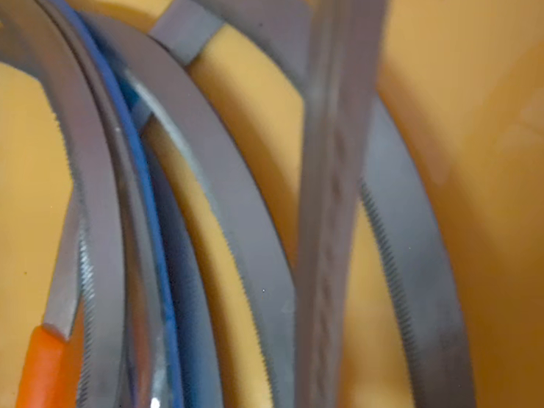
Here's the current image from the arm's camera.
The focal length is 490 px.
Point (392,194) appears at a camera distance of 4.1 inches.
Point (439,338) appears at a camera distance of 4.0 inches.
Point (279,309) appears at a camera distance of 4.8 inches.
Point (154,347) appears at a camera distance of 5.5 inches.
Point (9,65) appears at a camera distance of 7.0 inches.
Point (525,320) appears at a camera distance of 4.0 inches.
